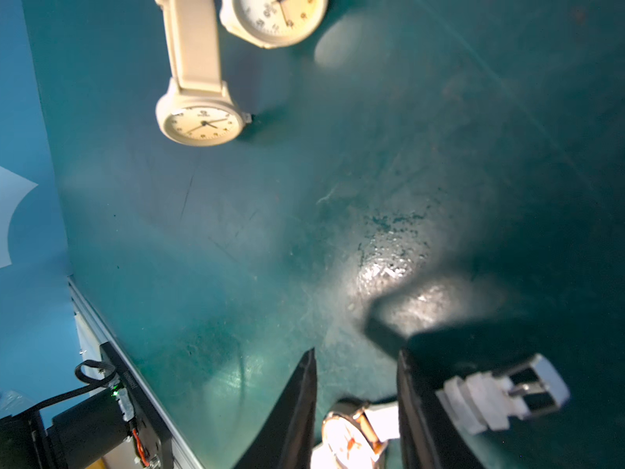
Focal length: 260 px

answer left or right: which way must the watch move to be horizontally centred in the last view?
right
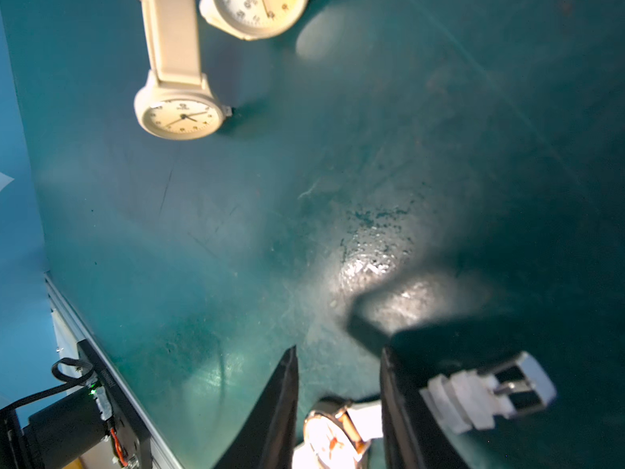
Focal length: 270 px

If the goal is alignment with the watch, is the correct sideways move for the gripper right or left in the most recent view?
left
